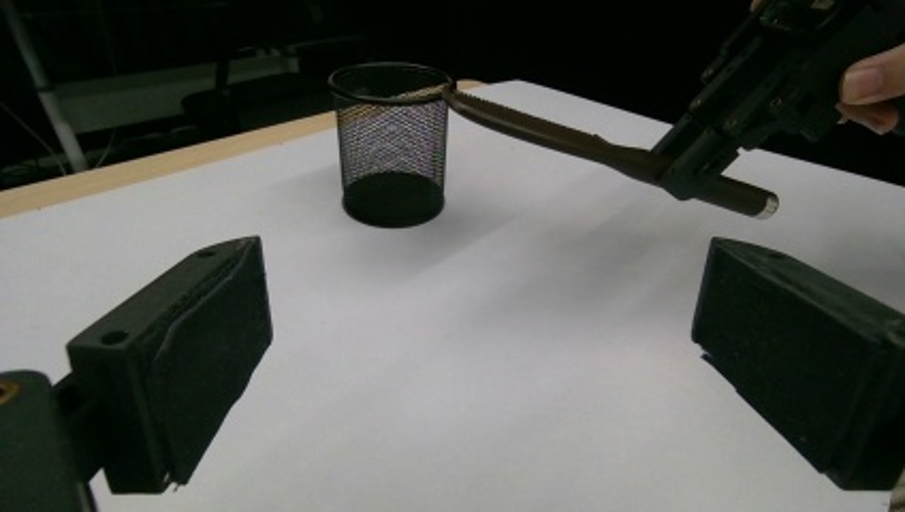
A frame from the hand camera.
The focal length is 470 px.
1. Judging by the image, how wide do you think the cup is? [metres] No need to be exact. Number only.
0.07
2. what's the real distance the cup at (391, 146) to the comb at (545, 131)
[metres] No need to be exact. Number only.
0.11
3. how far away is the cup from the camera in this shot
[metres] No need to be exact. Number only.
0.31
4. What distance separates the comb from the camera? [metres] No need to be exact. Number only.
0.25
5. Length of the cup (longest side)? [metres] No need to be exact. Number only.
0.13
